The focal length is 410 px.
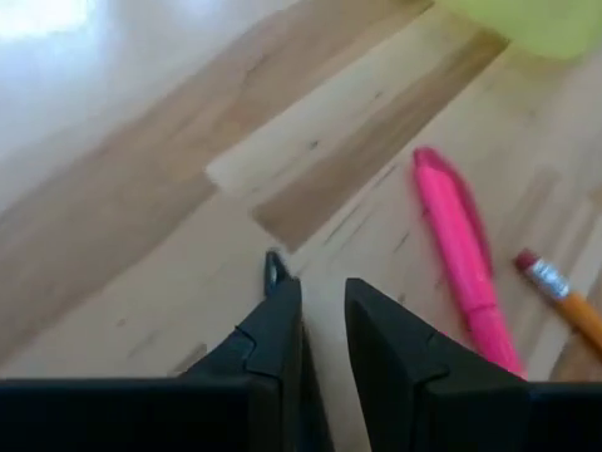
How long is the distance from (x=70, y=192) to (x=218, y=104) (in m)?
0.061

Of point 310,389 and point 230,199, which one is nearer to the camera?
point 310,389

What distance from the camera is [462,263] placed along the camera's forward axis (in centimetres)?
13.5

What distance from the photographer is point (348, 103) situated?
0.550ft

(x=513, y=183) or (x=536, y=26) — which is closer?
(x=513, y=183)

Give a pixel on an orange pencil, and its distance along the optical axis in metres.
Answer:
(582,313), 0.141 metres

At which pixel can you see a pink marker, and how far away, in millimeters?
[457, 245], 138 millimeters

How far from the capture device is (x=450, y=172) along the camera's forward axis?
0.525 ft

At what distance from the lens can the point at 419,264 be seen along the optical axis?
142 millimetres

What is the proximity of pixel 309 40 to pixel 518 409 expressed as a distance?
17.3 centimetres

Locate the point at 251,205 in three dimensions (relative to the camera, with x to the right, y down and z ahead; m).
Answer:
(-0.017, -0.007, 0.138)

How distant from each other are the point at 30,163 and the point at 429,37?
18.0 centimetres

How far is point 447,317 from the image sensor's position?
0.135 meters

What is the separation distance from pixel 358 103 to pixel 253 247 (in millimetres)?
79

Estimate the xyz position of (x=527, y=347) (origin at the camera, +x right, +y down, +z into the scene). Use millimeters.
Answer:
(76, 41, 137)

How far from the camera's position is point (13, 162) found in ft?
0.413

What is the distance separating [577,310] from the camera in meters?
0.142

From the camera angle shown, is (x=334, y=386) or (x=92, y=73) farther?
(x=92, y=73)

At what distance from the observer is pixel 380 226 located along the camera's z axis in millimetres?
145
